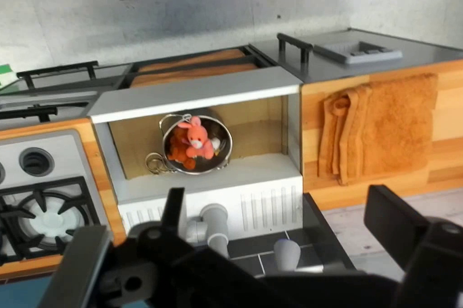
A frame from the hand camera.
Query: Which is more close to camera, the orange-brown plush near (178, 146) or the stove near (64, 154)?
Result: the stove
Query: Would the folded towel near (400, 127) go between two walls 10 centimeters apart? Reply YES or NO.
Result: NO
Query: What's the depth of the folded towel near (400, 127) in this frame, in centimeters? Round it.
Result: 54 centimeters
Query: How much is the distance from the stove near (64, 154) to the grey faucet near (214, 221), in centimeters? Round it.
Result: 25 centimeters
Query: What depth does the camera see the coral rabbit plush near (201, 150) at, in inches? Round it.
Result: 23 inches
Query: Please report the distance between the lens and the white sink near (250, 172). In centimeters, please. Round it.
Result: 62 centimeters
